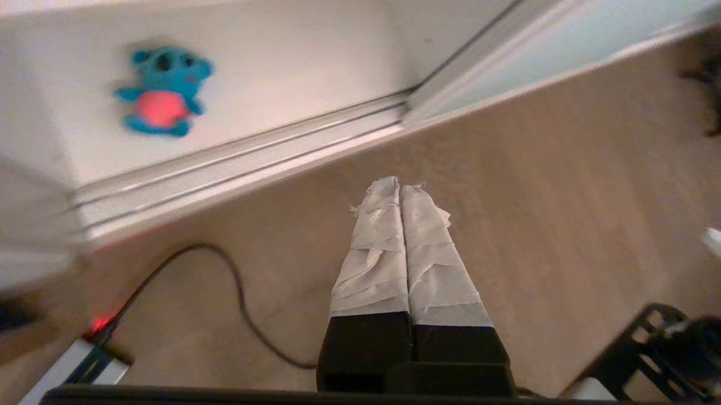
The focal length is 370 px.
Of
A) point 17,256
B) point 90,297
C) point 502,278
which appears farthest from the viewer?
point 502,278

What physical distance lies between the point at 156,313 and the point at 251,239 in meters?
0.231

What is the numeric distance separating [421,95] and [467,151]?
12.35 inches

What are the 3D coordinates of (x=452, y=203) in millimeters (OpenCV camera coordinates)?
(264, -9, 1051)

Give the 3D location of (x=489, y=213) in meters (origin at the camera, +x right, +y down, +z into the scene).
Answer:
(0.385, 0.021, 1.097)

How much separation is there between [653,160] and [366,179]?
1.257m

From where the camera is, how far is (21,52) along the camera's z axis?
2.187 ft

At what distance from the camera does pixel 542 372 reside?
1.047 meters

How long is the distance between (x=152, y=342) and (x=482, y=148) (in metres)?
0.995

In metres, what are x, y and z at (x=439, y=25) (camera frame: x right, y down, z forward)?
(0.168, -0.387, 0.782)

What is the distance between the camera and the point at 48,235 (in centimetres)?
51.2

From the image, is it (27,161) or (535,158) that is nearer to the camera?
(27,161)

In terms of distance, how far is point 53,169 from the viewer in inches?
23.48

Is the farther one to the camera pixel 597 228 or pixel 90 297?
pixel 597 228

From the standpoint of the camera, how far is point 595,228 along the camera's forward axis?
1.259 m

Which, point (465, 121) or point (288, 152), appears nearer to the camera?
point (288, 152)

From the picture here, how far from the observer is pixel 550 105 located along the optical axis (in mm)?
1306

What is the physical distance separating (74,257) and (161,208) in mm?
159

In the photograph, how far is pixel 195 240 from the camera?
30.66 inches

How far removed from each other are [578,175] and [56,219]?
56.21 inches

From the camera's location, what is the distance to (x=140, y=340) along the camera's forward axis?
70.7 centimetres

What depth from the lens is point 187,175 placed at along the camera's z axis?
73.1 cm

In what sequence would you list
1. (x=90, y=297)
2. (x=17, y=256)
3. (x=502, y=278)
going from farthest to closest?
(x=502, y=278) → (x=90, y=297) → (x=17, y=256)
